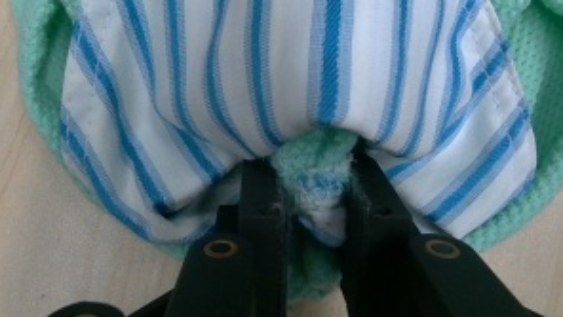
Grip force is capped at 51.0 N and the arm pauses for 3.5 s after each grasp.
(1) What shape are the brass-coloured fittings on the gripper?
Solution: Round, like small rings
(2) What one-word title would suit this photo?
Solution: Gripping
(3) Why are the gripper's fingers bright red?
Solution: They aren't red; they're black.
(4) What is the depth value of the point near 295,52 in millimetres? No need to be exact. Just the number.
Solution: 71
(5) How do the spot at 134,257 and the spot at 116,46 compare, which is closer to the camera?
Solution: spot at 116,46
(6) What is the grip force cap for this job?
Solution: 51.0 N
